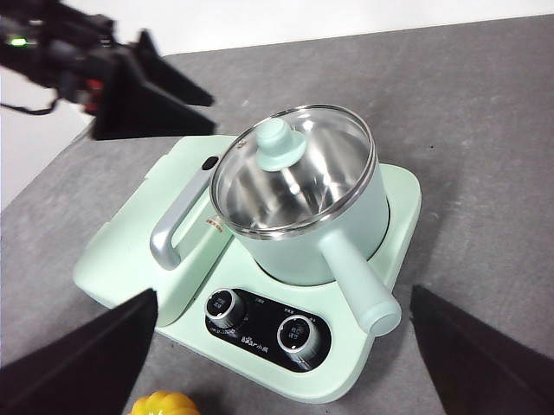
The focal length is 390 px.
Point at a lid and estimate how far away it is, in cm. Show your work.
Location: (293, 172)
Edge pixels: (218, 211), (369, 131)
Apparent size = √((369 - 218)² + (211 - 131)²) = 171 px
True size ≈ 14.9 cm
Distance = focal length · true size / apparent size = 390 · 14.9 / 171 = 34.0 cm
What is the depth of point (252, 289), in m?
0.391
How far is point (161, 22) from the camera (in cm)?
96.5
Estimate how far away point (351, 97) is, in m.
0.627
